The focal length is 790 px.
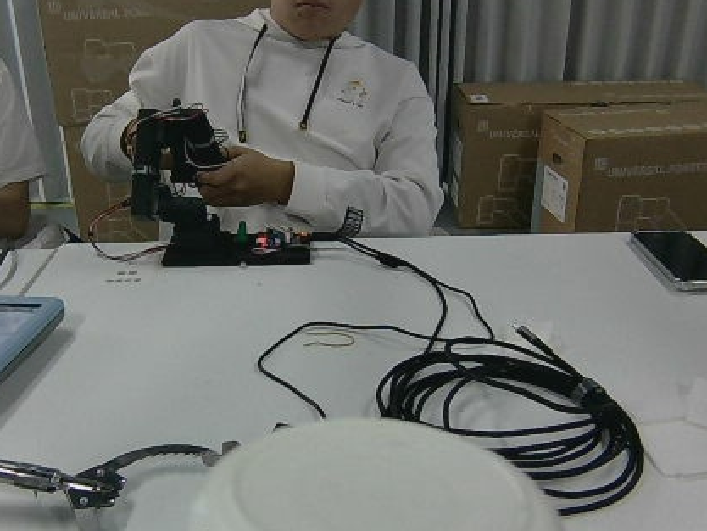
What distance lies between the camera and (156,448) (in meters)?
0.658

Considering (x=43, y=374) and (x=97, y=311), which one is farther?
(x=97, y=311)

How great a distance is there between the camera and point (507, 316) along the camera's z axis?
896 mm

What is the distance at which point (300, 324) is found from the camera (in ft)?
2.893

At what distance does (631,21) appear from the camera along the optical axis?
3.164 m

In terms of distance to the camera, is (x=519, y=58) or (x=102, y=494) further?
(x=519, y=58)

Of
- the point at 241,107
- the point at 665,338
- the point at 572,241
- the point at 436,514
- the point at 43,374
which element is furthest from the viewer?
the point at 241,107

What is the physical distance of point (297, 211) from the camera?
1201mm

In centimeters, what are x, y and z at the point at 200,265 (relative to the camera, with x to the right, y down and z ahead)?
(-20.0, 0.0, 102.3)

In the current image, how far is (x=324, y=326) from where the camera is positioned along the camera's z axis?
0.878m

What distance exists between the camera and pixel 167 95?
1378 millimetres

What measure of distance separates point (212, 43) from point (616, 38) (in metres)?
2.269

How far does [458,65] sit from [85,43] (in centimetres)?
141.2

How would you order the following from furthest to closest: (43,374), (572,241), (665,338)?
(572,241)
(665,338)
(43,374)

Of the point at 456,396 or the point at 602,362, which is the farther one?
the point at 602,362

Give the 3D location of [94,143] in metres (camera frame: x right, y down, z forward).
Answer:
(-0.459, -0.217, 1.375)

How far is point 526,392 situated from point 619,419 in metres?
0.084

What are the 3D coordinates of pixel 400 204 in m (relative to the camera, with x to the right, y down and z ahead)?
(0.075, -0.098, 1.281)

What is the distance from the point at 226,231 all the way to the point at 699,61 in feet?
9.069

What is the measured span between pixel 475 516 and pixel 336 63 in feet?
4.242

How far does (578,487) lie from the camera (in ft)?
2.092

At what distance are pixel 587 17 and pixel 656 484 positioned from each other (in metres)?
2.826

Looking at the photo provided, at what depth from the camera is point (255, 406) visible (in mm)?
735
